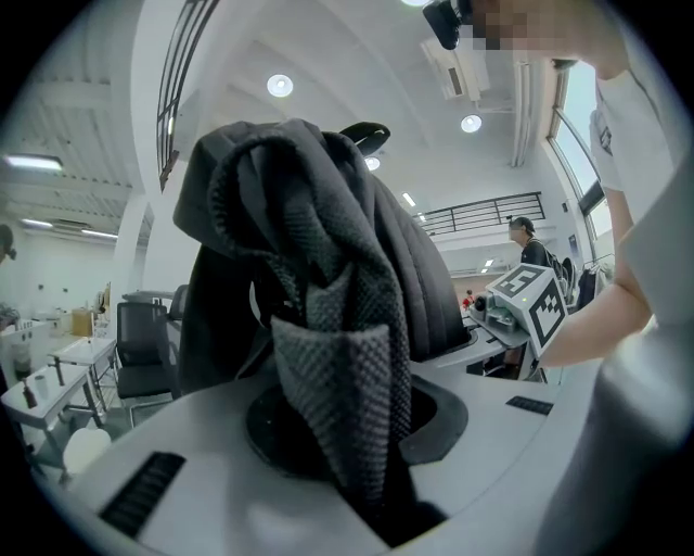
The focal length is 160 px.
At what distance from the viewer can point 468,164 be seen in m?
3.357

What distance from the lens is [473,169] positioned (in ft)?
11.091

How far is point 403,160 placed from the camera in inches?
168.80

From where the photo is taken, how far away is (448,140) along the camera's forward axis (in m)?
3.225

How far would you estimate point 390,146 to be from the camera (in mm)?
4108

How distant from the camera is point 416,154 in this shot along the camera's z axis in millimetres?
3972

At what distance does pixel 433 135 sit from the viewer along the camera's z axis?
10.917ft

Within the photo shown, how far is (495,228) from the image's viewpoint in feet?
10.678
